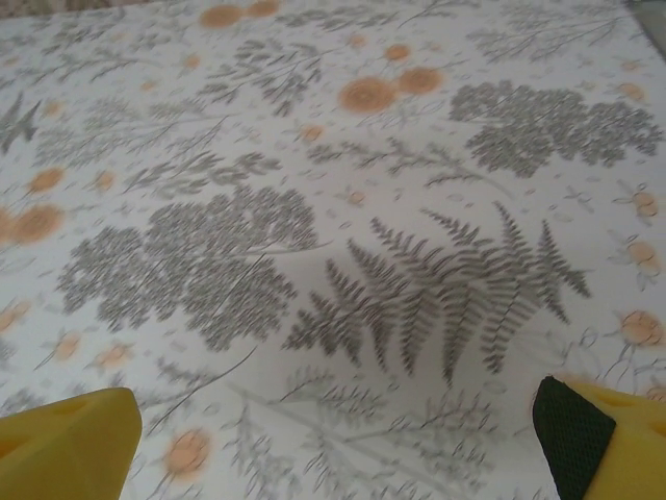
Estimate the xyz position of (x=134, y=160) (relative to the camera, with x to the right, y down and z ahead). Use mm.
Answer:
(-142, -63, 285)

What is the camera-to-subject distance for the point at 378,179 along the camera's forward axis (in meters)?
0.255

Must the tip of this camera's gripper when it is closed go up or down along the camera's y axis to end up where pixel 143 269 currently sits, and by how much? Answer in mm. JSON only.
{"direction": "up", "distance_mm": 24}

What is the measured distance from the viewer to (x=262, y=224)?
24.6 cm

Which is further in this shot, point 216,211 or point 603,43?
point 603,43

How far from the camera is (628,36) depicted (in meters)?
0.305

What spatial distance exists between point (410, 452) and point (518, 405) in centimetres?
5.3

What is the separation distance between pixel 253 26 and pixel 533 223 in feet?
0.953

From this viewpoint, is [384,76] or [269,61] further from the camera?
[269,61]

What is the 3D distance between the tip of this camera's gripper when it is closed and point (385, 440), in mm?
102

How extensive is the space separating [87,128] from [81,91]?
52mm

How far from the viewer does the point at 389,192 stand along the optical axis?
0.249 meters

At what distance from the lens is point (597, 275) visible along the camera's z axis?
0.209 meters

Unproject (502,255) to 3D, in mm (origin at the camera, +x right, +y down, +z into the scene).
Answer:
(90, 3, 220)

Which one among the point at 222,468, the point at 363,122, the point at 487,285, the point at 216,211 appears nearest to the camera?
the point at 222,468

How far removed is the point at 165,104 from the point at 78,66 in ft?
0.369

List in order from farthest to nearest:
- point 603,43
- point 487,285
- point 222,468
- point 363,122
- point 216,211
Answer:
1. point 603,43
2. point 363,122
3. point 216,211
4. point 487,285
5. point 222,468

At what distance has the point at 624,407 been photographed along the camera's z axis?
7.5 cm

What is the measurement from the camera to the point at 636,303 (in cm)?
20.0

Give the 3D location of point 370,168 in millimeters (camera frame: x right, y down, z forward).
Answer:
(22, -52, 260)

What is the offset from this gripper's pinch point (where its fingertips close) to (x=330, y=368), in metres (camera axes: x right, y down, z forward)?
(-0.004, 0.022, 0.105)

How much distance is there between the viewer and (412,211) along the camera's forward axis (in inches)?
9.45

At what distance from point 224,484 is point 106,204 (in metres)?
0.191

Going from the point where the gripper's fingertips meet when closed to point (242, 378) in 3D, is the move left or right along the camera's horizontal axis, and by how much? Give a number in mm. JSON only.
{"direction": "left", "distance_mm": 47}

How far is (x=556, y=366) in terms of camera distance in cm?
18.9

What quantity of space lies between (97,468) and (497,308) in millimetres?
181

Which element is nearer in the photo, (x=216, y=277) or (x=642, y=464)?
(x=642, y=464)
